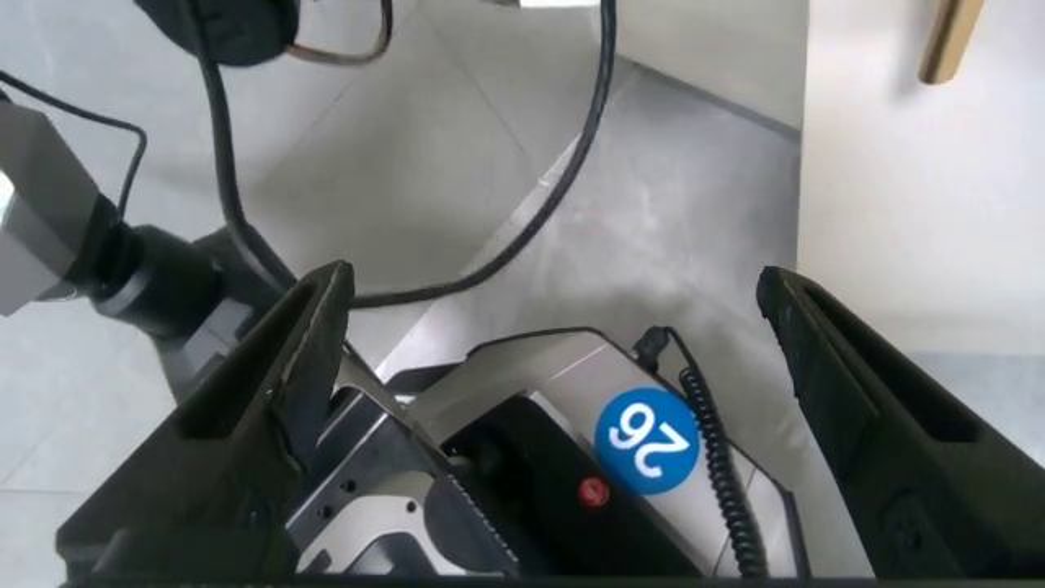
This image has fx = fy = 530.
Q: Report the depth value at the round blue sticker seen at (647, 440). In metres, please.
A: 0.496
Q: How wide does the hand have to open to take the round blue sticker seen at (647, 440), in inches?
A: 3.8
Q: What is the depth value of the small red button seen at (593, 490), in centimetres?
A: 49.9
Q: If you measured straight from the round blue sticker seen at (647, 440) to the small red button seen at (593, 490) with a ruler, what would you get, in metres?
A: 0.070
